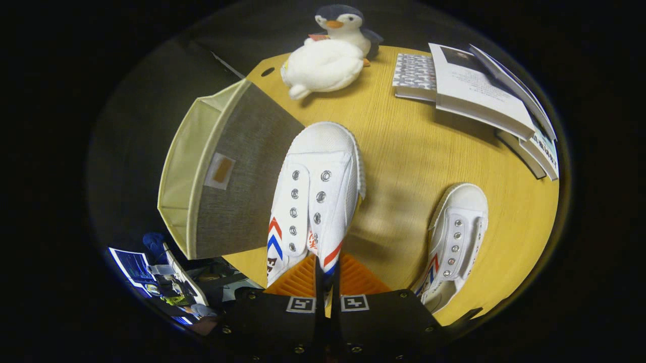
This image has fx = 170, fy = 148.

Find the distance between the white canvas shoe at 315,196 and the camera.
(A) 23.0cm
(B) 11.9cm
B
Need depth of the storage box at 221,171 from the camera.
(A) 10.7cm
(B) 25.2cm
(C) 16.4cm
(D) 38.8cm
C
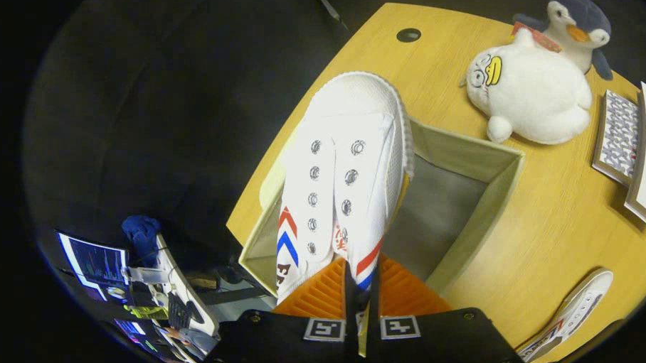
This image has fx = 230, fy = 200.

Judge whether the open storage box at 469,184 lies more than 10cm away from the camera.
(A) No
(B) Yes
B
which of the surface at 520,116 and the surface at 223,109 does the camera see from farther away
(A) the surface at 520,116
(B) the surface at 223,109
B
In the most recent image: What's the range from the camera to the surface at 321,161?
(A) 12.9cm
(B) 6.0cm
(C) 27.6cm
A
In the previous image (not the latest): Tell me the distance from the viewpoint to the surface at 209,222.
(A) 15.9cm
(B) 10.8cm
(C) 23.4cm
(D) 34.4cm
A
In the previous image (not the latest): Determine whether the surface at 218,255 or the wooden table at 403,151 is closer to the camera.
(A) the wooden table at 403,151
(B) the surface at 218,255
B
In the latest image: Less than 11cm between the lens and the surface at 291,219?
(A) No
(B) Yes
A
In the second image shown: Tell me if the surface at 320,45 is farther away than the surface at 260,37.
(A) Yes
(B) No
A
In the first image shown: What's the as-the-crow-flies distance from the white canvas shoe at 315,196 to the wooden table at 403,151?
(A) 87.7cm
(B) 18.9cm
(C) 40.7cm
B
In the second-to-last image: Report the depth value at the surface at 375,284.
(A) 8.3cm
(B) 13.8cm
A
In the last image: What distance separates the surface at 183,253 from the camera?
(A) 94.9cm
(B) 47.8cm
A
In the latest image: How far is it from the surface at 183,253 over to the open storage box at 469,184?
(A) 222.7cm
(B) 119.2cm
B
